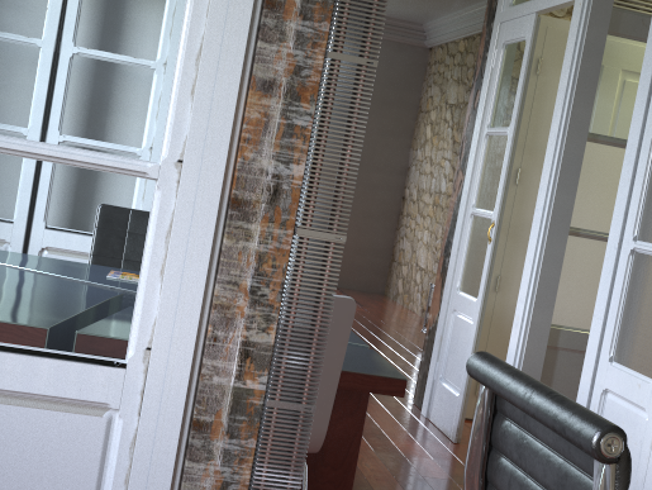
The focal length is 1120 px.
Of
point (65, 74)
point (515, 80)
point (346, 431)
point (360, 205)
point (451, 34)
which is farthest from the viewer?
point (360, 205)

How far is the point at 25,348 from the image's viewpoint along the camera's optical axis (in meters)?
2.49

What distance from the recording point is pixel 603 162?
5.07 m

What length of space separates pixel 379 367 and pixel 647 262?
113cm

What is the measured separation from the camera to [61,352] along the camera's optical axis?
8.22 ft

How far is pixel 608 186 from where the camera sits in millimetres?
5088

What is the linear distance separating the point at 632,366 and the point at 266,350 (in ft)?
6.13

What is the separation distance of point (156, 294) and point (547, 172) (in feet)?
9.33

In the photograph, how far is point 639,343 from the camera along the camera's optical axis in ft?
12.9

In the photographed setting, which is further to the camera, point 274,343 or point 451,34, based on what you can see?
point 451,34

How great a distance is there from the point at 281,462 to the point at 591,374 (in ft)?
6.49

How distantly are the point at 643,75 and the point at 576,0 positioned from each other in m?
0.91

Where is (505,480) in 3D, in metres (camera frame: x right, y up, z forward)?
(0.24, -0.31, 1.47)

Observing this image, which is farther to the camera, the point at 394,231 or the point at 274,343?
the point at 394,231

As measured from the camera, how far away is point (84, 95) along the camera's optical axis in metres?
2.46

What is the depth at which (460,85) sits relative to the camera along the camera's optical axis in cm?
1096

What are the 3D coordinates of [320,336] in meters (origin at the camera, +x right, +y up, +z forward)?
(-0.01, -0.21, 2.55)

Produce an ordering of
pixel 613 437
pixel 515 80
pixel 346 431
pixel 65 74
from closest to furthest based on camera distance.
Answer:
pixel 613 437
pixel 65 74
pixel 346 431
pixel 515 80

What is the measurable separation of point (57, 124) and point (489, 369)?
1.34 m

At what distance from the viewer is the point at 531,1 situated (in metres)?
5.60

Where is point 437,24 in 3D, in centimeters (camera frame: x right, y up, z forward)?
(117, 231, 1175)

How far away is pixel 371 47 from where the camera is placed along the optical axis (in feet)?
8.23

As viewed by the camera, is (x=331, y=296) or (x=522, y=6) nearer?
(x=331, y=296)
